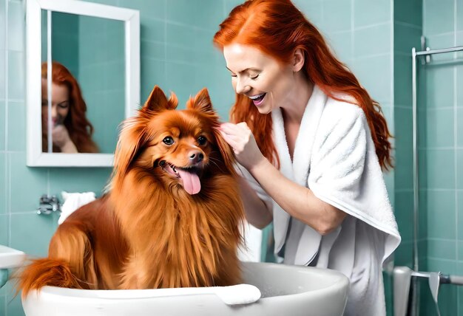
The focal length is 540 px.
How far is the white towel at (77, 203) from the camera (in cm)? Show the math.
Endpoints: (57, 221), (95, 194)
Real span ≈ 19.1 cm
Span in the image = √((95 − 57)² + (221 − 194)²) = 47 px
Depth = focal length × real span ÷ span in the image = 540 × 19.1 ÷ 47 = 219.4 cm
